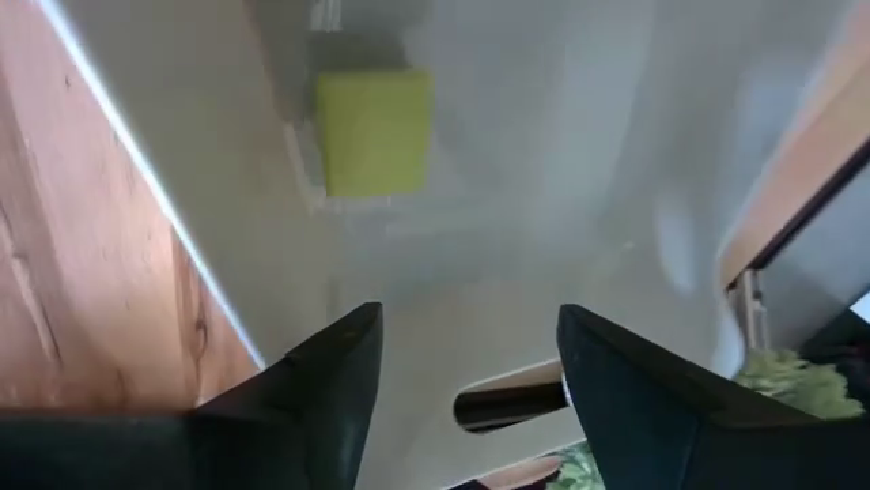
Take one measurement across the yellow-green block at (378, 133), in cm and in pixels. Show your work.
True size: about 3.3 cm
Edges: (320, 135), (429, 133)
Size in the image = sqrt((429 - 320)^2 + (135 - 133)^2) = 109 px
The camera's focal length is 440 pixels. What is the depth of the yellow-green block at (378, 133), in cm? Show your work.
Distance from the camera = focal length * true size / size in the image = 440 * 3.3 / 109 = 13.3 cm
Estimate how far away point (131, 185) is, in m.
0.128
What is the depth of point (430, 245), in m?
0.175
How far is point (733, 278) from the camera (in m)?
0.270
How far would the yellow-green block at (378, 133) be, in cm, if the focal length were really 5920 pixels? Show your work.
Distance from the camera = focal length * true size / size in the image = 5920 * 3.3 / 109 = 179.2 cm
